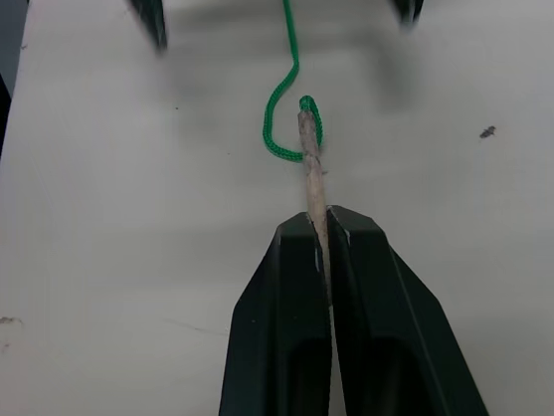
[request] Of the two, point (279, 268) and point (139, 316), which one is farther back?
Options: point (279, 268) | point (139, 316)
[reply] point (139, 316)
[request] Can you tell me which is farther away, point (43, 28) or point (426, 220)?
Options: point (426, 220) | point (43, 28)
[reply] point (43, 28)
[request] what's the real distance point (43, 28) to point (279, 268)
Options: 60 millimeters | 93 millimeters | 144 millimeters | 223 millimeters
[reply] 144 millimeters
